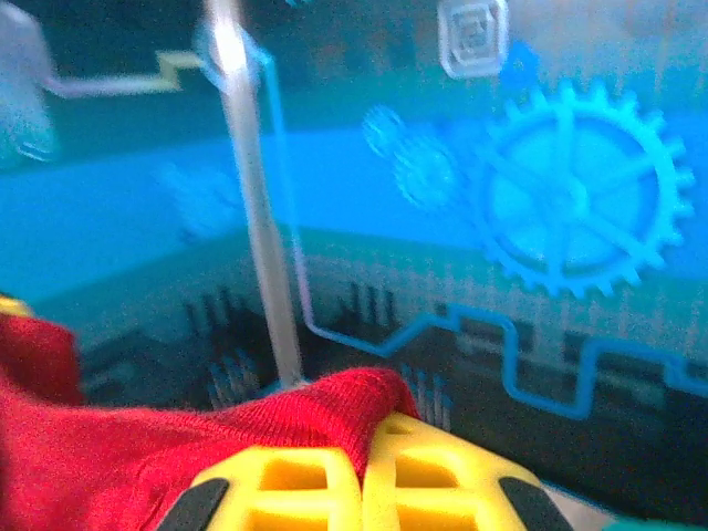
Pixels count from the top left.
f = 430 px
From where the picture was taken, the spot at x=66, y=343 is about 8.3 inches away.
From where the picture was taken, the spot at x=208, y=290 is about 35.1 inches away.
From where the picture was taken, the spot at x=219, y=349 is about 36.8 inches away.
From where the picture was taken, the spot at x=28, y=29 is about 23.4 inches away.
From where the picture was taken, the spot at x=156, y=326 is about 32.0 inches away.
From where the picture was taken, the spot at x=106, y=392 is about 29.8 inches away.
